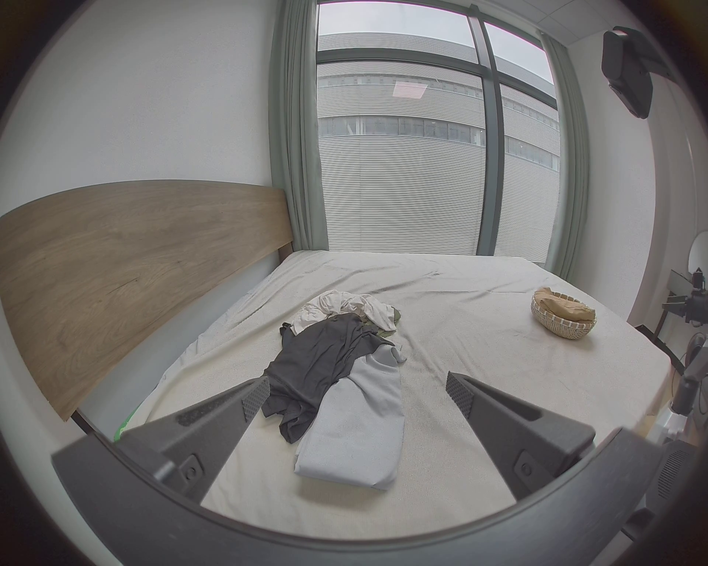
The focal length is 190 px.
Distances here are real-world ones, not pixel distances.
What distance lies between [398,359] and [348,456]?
263 millimetres

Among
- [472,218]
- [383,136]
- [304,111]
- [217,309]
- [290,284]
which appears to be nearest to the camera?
[217,309]

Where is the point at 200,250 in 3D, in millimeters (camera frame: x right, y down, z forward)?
(-523, -116, 537)

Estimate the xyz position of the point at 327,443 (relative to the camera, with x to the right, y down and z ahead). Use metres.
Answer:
(-0.039, 0.234, 0.228)

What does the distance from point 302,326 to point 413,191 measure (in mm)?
1348

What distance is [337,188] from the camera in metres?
1.38

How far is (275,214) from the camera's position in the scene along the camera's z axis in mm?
1116

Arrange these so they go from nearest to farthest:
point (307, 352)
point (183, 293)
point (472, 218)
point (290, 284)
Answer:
1. point (307, 352)
2. point (183, 293)
3. point (290, 284)
4. point (472, 218)

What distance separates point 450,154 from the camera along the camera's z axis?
4.046 ft

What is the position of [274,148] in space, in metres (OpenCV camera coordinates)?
(-0.563, -0.958, 1.114)

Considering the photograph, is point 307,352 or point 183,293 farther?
point 183,293

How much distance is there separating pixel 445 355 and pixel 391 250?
1176 mm

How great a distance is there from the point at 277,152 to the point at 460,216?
4.930 feet

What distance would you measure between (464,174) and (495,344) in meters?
1.43

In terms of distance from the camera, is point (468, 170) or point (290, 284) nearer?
point (290, 284)

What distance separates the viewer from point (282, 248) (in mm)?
1340

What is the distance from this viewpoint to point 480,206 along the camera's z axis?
1375 millimetres

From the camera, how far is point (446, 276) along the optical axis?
37.16 inches

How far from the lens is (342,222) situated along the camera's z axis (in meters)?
1.47

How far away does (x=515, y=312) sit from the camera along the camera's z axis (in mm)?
597

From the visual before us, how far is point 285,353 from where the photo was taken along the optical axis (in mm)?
396

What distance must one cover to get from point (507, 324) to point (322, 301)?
0.64 metres
